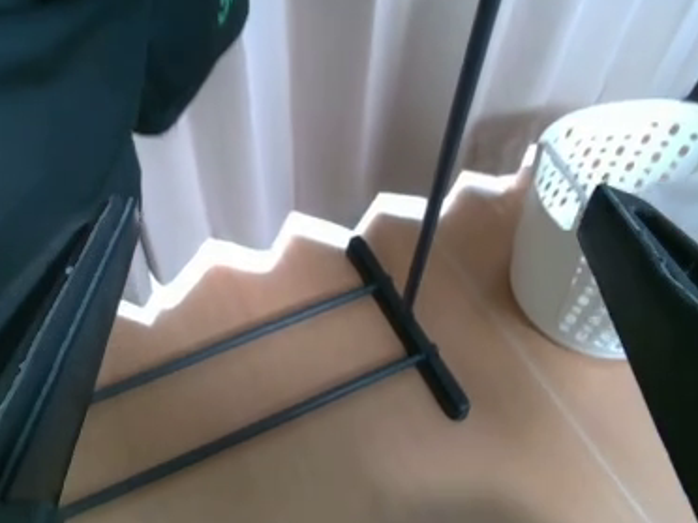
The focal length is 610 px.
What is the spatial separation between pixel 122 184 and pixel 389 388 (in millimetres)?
696

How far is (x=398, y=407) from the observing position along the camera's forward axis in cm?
106.8

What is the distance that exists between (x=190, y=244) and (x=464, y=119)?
23.10 inches

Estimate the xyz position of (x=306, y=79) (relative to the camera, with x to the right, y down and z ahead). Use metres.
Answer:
(-0.068, -0.292, 0.968)

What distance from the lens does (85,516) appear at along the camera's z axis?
36.25 inches

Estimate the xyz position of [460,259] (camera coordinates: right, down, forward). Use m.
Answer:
(0.227, -0.006, 1.270)

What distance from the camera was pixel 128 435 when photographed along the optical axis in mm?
996

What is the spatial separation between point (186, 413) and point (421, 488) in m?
0.402

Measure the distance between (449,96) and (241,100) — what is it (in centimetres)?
42.9

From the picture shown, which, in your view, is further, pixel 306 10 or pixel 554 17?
pixel 554 17

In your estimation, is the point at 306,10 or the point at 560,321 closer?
the point at 306,10

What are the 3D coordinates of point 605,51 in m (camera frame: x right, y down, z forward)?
(0.518, -0.428, 1.250)

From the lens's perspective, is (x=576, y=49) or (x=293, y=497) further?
(x=576, y=49)

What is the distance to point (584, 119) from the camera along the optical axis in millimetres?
1078

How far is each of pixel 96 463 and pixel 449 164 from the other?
71.7cm

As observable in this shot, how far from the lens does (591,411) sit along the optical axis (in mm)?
1093

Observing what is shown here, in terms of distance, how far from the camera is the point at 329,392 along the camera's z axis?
105.7cm

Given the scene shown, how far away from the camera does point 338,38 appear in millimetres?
896

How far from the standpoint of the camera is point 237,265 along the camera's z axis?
1216mm

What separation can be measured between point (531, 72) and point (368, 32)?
0.437 meters

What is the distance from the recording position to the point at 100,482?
37.39 inches

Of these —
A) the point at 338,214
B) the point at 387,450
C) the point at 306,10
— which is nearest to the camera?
the point at 306,10

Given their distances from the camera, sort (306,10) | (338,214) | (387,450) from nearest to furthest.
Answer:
(306,10)
(387,450)
(338,214)
